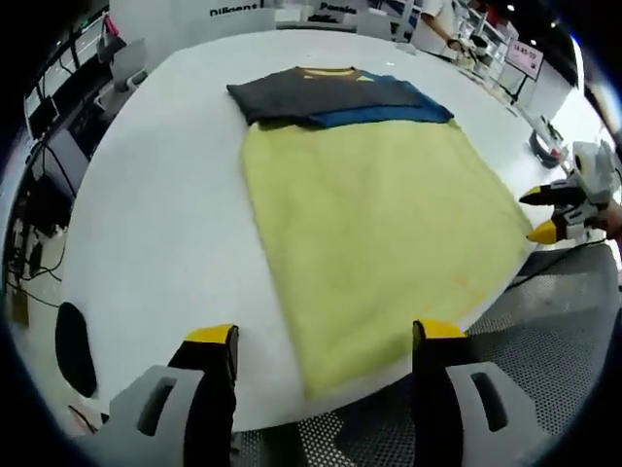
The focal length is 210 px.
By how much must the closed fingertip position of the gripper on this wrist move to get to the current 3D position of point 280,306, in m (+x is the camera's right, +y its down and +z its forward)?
(-0.021, -0.002, 0.004)

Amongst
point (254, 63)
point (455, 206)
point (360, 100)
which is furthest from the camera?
point (254, 63)

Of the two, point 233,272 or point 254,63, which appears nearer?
point 233,272

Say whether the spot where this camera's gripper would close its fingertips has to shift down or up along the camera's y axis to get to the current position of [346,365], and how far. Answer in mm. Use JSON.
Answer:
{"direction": "down", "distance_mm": 36}

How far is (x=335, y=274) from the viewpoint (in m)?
0.141

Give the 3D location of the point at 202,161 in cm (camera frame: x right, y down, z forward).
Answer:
(-11.4, -7.3, 17.7)

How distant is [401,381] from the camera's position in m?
0.111

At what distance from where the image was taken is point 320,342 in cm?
12.1

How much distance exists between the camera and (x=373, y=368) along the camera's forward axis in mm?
115

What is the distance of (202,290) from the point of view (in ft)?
0.414

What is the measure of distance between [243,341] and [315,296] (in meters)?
0.057

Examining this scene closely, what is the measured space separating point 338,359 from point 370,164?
0.171m

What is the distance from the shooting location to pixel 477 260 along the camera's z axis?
160 mm

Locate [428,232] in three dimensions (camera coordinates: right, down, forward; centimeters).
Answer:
(10.1, -0.1, 16.6)

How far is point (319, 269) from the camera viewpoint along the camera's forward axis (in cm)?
14.2

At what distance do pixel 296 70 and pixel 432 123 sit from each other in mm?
254

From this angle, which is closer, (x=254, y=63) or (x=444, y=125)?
(x=444, y=125)

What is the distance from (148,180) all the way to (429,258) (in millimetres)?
287

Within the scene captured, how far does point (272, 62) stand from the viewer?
0.318 meters

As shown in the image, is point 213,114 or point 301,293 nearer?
point 301,293

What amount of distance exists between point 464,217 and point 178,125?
1.213 ft

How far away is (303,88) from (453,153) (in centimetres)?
23.5

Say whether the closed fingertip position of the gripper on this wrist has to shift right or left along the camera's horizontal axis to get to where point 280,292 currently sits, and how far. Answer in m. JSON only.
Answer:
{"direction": "left", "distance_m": 0.021}

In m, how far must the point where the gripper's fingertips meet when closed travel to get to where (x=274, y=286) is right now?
0.031

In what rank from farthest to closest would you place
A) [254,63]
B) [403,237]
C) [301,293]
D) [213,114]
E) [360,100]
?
[254,63], [360,100], [213,114], [403,237], [301,293]

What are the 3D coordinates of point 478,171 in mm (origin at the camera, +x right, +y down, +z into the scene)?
(239, -90, 222)

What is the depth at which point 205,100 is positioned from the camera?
23.3cm
